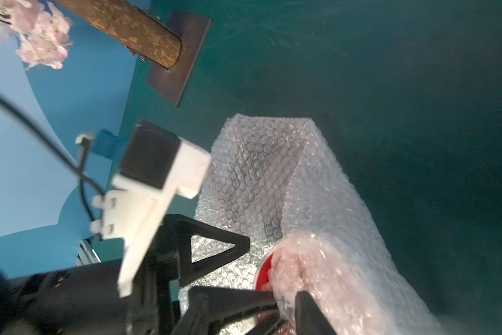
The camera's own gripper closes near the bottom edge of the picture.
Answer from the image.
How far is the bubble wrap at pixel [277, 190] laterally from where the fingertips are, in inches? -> right by 1.4 inches
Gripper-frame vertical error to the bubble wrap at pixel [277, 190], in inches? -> down by 0.8 inches
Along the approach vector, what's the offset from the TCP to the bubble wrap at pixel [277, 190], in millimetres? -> approx. 156 millimetres
